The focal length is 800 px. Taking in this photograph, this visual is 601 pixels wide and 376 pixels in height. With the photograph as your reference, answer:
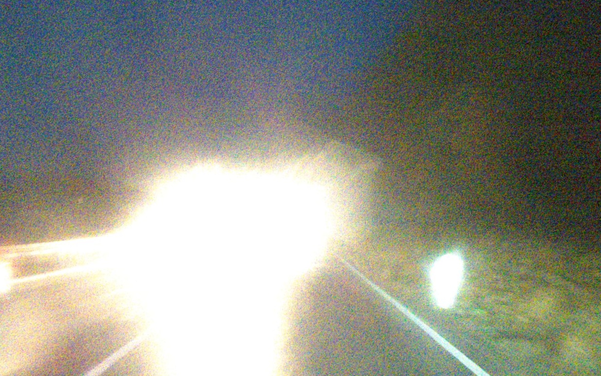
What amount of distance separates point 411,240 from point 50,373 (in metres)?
28.6

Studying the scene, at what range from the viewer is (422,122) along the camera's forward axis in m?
39.9

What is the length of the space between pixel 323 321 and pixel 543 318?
3375mm

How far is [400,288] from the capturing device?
56.7 feet

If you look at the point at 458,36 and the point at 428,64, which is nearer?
the point at 458,36

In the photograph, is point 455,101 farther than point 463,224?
Yes

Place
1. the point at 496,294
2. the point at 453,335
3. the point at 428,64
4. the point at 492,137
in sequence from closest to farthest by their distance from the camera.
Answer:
the point at 453,335, the point at 496,294, the point at 492,137, the point at 428,64

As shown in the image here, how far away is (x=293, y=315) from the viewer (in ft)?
40.0

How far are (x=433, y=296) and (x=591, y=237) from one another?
133 inches

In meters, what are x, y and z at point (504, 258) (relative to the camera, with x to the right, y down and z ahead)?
(5.11, 1.67, 19.80)

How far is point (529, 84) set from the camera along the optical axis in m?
21.2

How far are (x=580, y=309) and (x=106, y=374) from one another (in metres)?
7.23

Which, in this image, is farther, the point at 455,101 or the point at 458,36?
the point at 455,101

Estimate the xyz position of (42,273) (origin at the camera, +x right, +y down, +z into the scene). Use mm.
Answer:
(-6772, 2135, 21162)

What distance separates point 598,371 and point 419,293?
797 cm

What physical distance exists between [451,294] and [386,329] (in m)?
6.36

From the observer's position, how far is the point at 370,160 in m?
58.9

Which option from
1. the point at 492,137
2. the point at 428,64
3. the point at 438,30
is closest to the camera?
the point at 438,30

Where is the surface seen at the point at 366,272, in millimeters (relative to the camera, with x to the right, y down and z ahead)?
(1823, 2219, 22071)

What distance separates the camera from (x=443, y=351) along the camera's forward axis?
906 cm

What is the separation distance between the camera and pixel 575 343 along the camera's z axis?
9.12 metres

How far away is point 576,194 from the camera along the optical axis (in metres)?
23.3

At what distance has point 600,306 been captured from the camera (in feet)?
37.1
